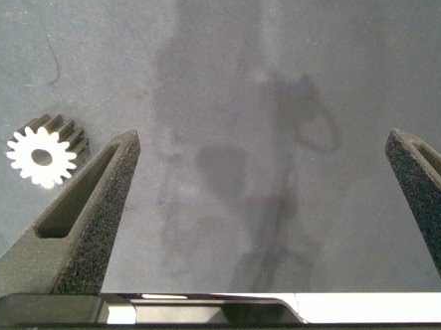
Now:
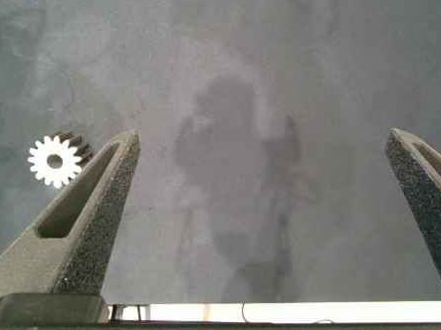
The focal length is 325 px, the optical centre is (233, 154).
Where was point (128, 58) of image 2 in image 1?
[131, 19]
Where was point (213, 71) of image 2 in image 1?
[245, 41]
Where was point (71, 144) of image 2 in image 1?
[61, 136]
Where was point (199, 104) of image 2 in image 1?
[224, 85]
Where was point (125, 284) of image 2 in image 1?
[133, 276]
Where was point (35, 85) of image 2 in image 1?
[5, 53]
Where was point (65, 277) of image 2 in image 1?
on the gripper
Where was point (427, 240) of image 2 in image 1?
on the gripper
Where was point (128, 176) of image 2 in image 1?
on the gripper
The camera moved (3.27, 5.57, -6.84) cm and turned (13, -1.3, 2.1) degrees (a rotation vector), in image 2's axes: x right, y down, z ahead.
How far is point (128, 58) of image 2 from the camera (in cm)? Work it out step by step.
Same point in image 1: (131, 19)
Lens distortion: small
Corrected for the turn = (131, 19) rotated by (-13, 1.3, -2.1) degrees = (142, 103)
Disparity in y = 103 − 58 = 45 px
Pixels from centre = 103 − 154 = -51 px
Depth = (focal length × move down − pixels from centre × move ahead) ÷ disparity = (325 × 5.57 − (-51) × (-6.84)) ÷ 45 = (1810.25 − 348.84) ÷ 45 = 1461.41 ÷ 45 = 32.5 cm
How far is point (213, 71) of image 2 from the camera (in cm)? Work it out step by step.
Same point in image 1: (245, 41)
Lens distortion: small
Corrected for the turn = (245, 41) rotated by (-13, 1.3, -2.1) degrees = (249, 118)
Disparity in y = 118 − 71 = 47 px
Pixels from centre = 118 − 154 = -36 px
Depth = (focal length × move down − pixels from centre × move ahead) ÷ disparity = (325 × 5.57 − (-36) × (-6.84)) ÷ 47 = (1810.25 − 246.24) ÷ 47 = 1564.01 ÷ 47 = 33.3 cm
